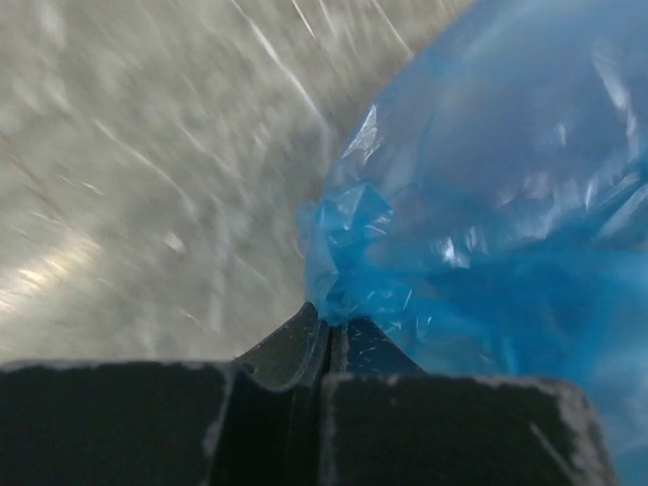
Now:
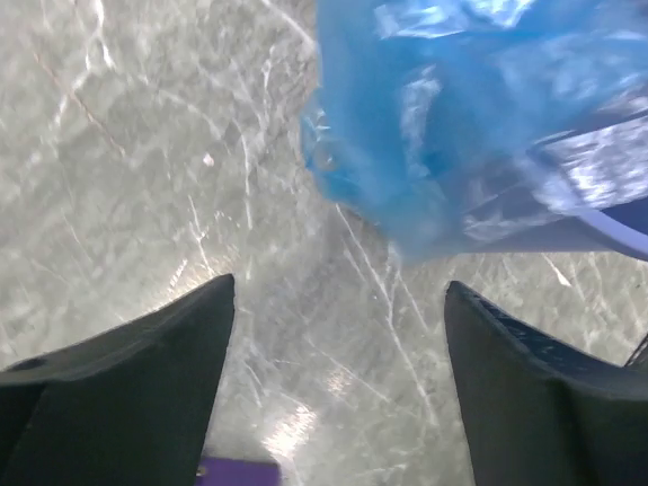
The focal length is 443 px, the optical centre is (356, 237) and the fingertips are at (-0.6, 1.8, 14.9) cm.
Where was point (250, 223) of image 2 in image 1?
[218, 326]
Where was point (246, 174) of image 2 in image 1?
[220, 265]
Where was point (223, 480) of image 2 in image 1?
out of view
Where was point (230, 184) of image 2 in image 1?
[198, 275]
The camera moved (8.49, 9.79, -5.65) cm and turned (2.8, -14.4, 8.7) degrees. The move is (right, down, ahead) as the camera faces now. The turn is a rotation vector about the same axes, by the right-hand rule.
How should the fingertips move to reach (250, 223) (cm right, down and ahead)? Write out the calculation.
In image 1: (218, 326)
Lens distortion: small
With the camera's turn undone = (218, 326) rotated by (-2.8, 14.4, -8.7) degrees = (348, 356)
Shift in y = 356 − 223 = 133 px
Pixels from centre = 356 − 237 = 119 px
Depth = (focal length × move down − pixels from centre × move ahead) ÷ shift = (443 × 9.79 − 119 × (-5.65)) ÷ 133 = (4336.97 − (-672.35)) ÷ 133 = 5009.32 ÷ 133 = 37.7 cm
Right of the camera = (x − centre x) × depth ÷ focal length = (250 − 356) × 37.7 ÷ 443 = -9.0 cm
Down from the camera = (y − centre y) × depth ÷ focal length = (223 − 237) × 37.7 ÷ 443 = -1.2 cm
Offset = (right, down, depth) − fingertips = (-9.0, -1.2, 37.7) − (-0.6, 1.8, 14.9) = (-8.4, -3.0, 22.8) cm
If I closed now, would that point be between the fingertips? no
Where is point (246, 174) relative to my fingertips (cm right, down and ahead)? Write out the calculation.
In image 1: (220, 265)
Lens distortion: small
With the camera's turn undone = (220, 265) rotated by (-2.8, 14.4, -8.7) degrees = (342, 296)
Shift in y = 296 − 174 = 122 px
Pixels from centre = 296 − 237 = 59 px
Depth = (focal length × move down − pixels from centre × move ahead) ÷ shift = (443 × 9.79 − 59 × (-5.65)) ÷ 122 = (4336.97 − (-333.35)) ÷ 122 = 4670.32 ÷ 122 = 38.3 cm
Right of the camera = (x − centre x) × depth ÷ focal length = (246 − 356) × 38.3 ÷ 443 = -9.5 cm
Down from the camera = (y − centre y) × depth ÷ focal length = (174 − 237) × 38.3 ÷ 443 = -5.4 cm
Offset = (right, down, depth) − fingertips = (-9.5, -5.4, 38.3) − (-0.6, 1.8, 14.9) = (-8.9, -7.2, 23.4) cm
If I closed now, would that point be between the fingertips? no
